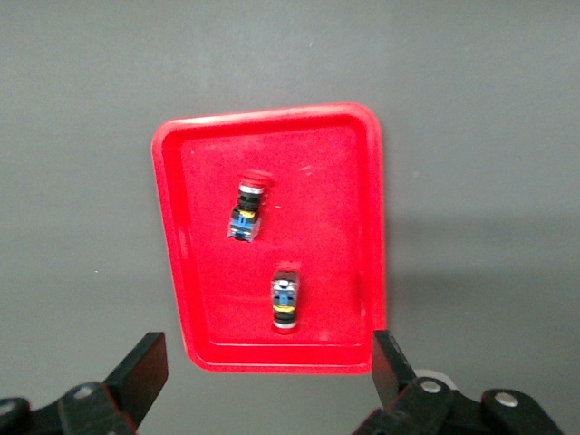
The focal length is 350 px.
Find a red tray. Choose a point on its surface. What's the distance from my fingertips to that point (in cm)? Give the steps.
Where the fingertips would meet: at (270, 354), depth ~ 16.4 cm
Red tray: at (321, 210), depth ~ 43.1 cm
Forward = object depth - fingertip depth = 43.1 - 16.4 = 26.7 cm
Right of the fingertips ~ 4.5 cm
Down from the fingertips ~ -7.5 cm
Straight-line distance = sqrt(forward**2 + right**2 + down**2) = sqrt(26.7**2 + 4.5**2 + (-7.5)**2) = 28.1 cm
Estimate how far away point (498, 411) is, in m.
0.092
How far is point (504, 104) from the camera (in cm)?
37.7
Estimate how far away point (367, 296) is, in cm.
44.1
